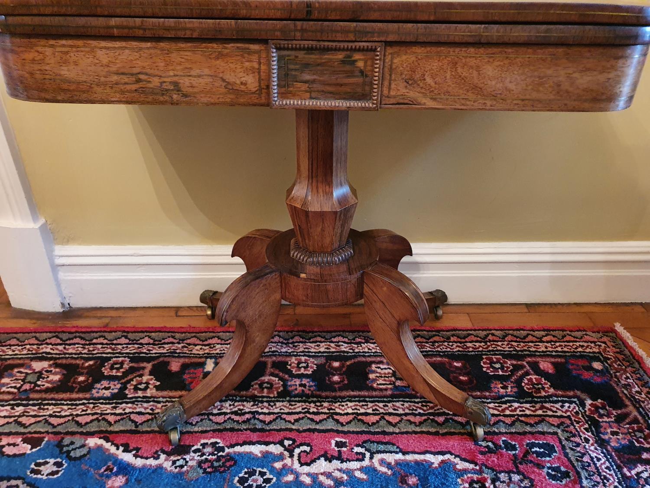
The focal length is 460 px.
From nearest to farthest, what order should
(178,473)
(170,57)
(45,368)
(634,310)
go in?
(170,57) < (178,473) < (45,368) < (634,310)

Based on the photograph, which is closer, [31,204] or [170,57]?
[170,57]

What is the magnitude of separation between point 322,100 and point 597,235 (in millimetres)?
1036

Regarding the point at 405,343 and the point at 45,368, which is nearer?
the point at 405,343

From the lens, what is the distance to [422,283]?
1.32 meters

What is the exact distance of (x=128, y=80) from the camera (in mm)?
598

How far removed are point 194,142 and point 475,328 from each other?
87cm

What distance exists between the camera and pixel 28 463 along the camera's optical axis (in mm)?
837

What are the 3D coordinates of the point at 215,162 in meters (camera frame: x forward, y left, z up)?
(1.16, 0.28, 0.21)

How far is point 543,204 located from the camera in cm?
124

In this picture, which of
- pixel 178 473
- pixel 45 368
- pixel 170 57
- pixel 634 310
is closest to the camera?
pixel 170 57

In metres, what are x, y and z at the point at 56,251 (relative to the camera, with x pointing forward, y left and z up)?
(1.24, 0.73, -0.02)

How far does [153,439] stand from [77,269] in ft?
1.95

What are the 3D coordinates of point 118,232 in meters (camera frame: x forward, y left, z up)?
(1.24, 0.56, 0.03)

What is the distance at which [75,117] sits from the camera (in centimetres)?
110

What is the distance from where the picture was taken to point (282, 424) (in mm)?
923

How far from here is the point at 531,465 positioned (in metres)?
0.84

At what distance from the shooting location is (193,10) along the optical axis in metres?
0.57

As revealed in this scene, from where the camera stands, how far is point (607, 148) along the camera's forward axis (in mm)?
1166

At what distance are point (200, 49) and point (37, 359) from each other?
2.97 feet

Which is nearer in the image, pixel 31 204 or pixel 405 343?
pixel 405 343

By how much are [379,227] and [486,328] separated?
39cm

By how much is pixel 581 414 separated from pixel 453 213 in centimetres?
56
